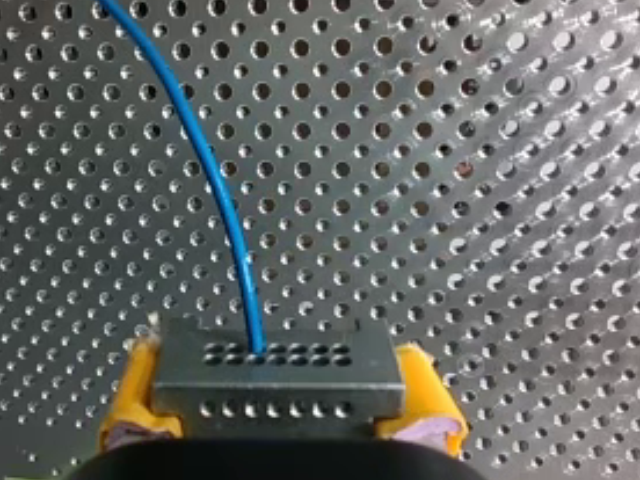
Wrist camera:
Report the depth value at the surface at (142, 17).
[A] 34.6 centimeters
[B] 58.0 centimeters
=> A
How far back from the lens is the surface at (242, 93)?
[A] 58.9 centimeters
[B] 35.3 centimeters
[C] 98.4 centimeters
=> B
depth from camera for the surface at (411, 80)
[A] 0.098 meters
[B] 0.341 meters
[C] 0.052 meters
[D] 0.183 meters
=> B
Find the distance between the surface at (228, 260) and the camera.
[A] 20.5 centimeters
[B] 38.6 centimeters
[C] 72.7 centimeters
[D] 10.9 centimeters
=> B
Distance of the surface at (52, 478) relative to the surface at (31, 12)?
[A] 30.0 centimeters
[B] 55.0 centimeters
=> A
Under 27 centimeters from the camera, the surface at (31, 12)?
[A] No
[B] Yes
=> A
